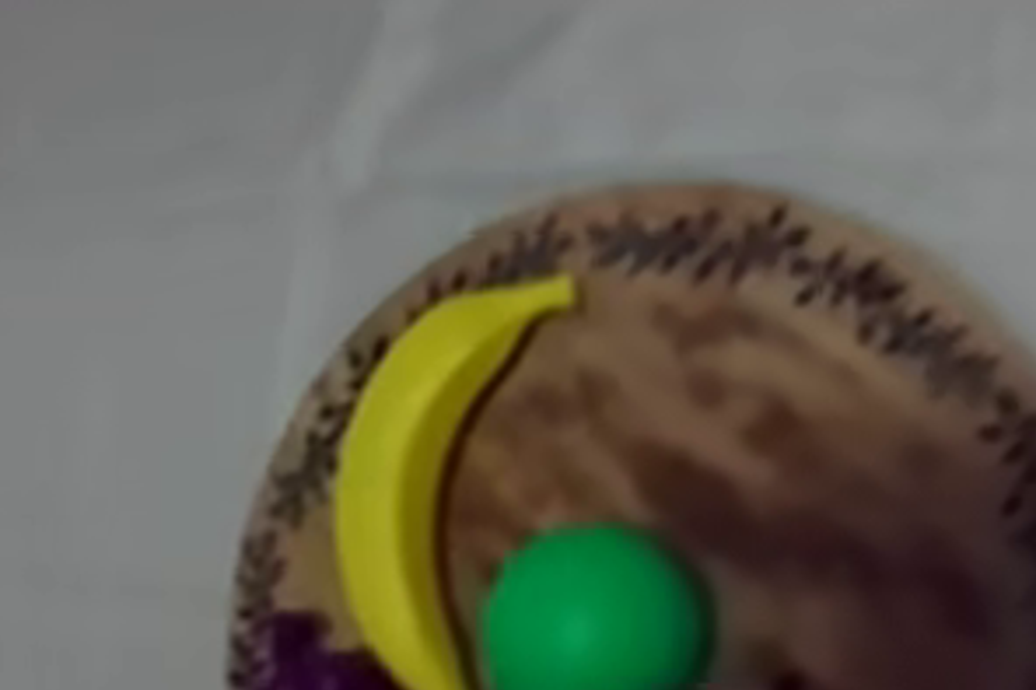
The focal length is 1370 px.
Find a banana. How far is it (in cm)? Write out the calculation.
Position in the image: (449, 355)
Edges: (383, 664), (480, 291)
Span in pixels = sqrt((480 - 383)^2 + (664 - 291)^2) = 385 px
Real span: about 12.4 cm
Depth = focal length * real span / span in pixels = 1370 * 12.4 / 385 = 44.1 cm
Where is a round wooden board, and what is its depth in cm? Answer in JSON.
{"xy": [785, 404], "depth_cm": 42.1}
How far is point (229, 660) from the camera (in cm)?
46.7
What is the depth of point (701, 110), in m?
0.455
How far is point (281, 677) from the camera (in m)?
0.418
